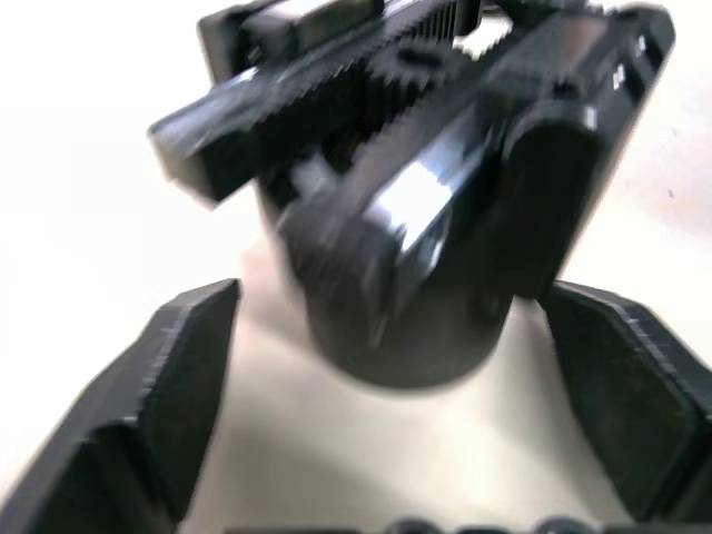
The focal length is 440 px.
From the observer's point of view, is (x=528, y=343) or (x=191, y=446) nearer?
(x=191, y=446)

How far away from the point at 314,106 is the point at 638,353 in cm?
6.1

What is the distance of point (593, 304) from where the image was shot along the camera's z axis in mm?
79

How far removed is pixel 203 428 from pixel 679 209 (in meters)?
0.137

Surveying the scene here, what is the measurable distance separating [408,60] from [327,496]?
75mm

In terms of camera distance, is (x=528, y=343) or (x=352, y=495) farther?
(x=528, y=343)

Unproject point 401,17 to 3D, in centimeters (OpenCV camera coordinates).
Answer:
(0.8, -4.1, 7.3)

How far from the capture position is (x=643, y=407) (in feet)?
0.213

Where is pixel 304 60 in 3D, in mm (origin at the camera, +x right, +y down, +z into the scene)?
(-7, -29, 62)

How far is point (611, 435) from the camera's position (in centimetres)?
7.3

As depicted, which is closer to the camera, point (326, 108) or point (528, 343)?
point (326, 108)

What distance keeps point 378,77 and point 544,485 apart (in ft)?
0.247

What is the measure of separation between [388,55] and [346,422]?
6.8 cm

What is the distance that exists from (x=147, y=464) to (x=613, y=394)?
73 mm

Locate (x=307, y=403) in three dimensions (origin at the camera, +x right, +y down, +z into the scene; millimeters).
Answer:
(-10, 29, 91)

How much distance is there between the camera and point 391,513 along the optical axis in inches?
3.01

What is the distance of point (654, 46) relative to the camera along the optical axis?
2.52 inches

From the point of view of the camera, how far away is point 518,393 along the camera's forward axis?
91 millimetres

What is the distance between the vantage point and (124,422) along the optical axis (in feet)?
0.186

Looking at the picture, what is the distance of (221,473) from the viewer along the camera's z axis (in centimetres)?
8.1

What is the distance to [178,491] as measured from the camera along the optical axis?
0.066m
